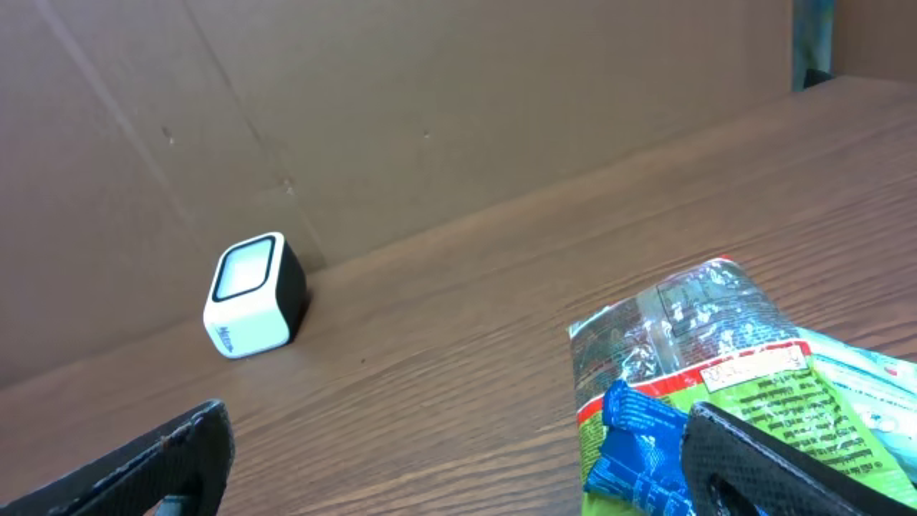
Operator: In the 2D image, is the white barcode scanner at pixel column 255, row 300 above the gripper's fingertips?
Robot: yes
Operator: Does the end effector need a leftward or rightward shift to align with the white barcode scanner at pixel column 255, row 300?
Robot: left
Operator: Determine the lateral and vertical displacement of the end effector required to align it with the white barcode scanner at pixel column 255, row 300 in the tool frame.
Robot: 21.1 cm left, then 17.3 cm down
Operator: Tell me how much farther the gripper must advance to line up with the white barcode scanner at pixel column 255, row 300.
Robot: 35.0 cm
